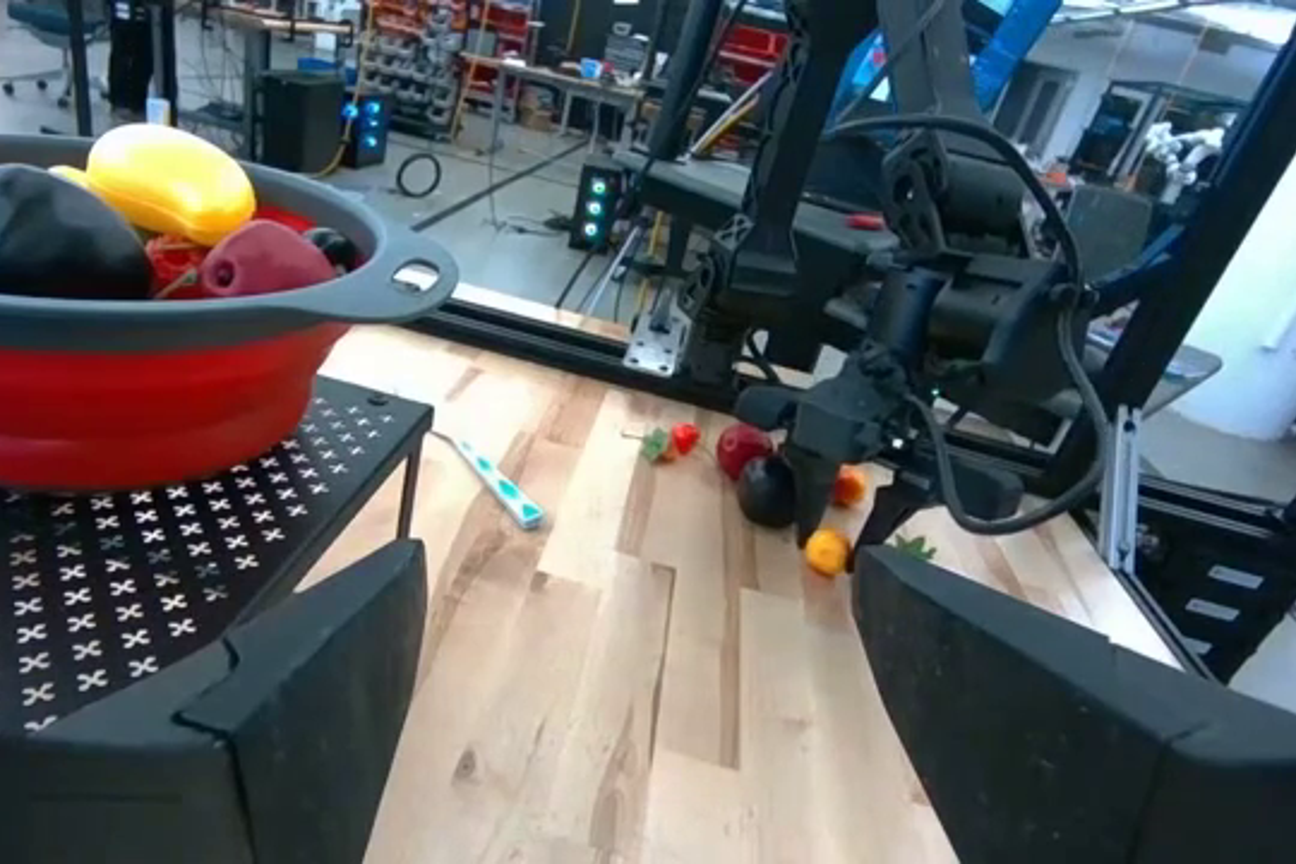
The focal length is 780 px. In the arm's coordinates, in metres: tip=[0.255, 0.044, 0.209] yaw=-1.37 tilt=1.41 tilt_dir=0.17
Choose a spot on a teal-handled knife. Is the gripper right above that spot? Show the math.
Teal-handled knife: at (522, 507)
Spot straight below the gripper: below the picture
Offset right in the picture ≈ -0.007 m
Offset up in the picture ≈ 0.273 m
Picture right, in the arm's axes = (cos(yaw), sin(yaw)) = (cos(-1.37), sin(-1.37)) = (0.199, -0.980)
Picture up, in the arm's axes = (-sin(yaw), cos(yaw)) = (0.980, 0.199)
Move = offset right · picture right + offset up · picture up = -0.007 · (0.199, -0.980) + 0.273 · (0.980, 0.199) = (0.266, 0.061) m
Goal = tip + move = (0.255, 0.044) + (0.266, 0.061) = (0.521, 0.105) m
Distance to move = √(0.266² + 0.061²) = 0.273 m
Lined up (within 0.02 m)? 0.273 ≥ 0.02, so no
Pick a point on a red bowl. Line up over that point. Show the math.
Red bowl: at (42, 394)
Spot straight below the gripper: below the picture
Offset right in the picture ≈ -0.140 m
Offset up in the picture ≈ 0.089 m
Picture right, in the arm's axes = (cos(yaw), sin(yaw)) = (cos(-1.37), sin(-1.37)) = (0.199, -0.980)
Picture up, in the arm's axes = (-sin(yaw), cos(yaw)) = (0.980, 0.199)
Move = offset right · picture right + offset up · picture up = -0.140 · (0.199, -0.980) + 0.089 · (0.980, 0.199) = (0.059, 0.155) m
Goal = tip + move = (0.255, 0.044) + (0.059, 0.155) = (0.314, 0.199) m
Distance to move = √(0.059² + 0.155²) = 0.166 m
Lined up already (within 0.02 m)? 0.166 ≥ 0.02, so no
